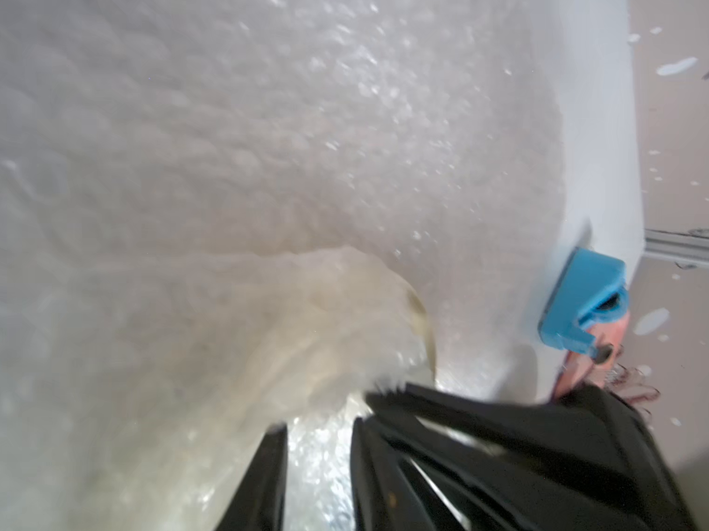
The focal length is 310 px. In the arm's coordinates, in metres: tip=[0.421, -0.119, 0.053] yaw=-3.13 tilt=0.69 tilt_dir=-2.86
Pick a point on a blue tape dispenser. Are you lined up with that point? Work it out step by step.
Blue tape dispenser: at (580, 300)
Where the gripper would land if lowered straight down: (262, 376)
Error right in the picture ≈ 0.337 m
Error up in the picture ≈ -0.054 m, after correcting for the viewing angle (in raw pixels, the point is above the landing spot)
Picture right, in the arm's axes = (cos(yaw), sin(yaw)) = (cos(-3.13), sin(-3.13)) = (-1.000, -0.012)
Picture up, in the arm's axes = (-sin(yaw), cos(yaw)) = (0.012, -1.000)
Move = error right * picture right + error up * picture up = 0.337 * (-1.000, -0.012) + (-0.054) * (0.012, -1.000) = (-0.338, 0.050) m
Target = tip + move = (0.421, -0.119) + (-0.338, 0.050) = (0.083, -0.069) m
Length of the move = sqrt((-0.338)^2 + 0.050^2) = 0.342 m
Lined up (within 0.02 m)? 0.342 >= 0.02, so no
